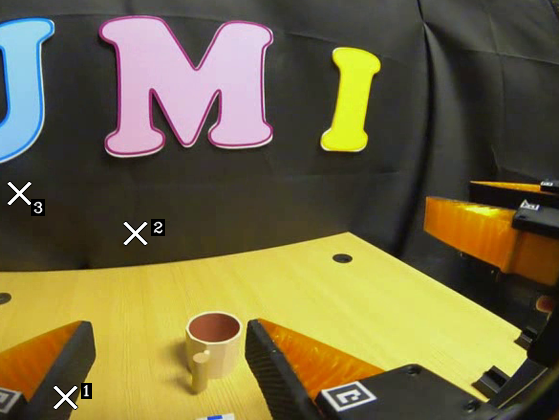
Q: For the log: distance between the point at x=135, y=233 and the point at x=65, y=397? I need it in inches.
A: 22.9
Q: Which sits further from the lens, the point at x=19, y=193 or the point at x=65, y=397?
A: point at x=19, y=193
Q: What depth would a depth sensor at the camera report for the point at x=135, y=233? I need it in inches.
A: 23.9
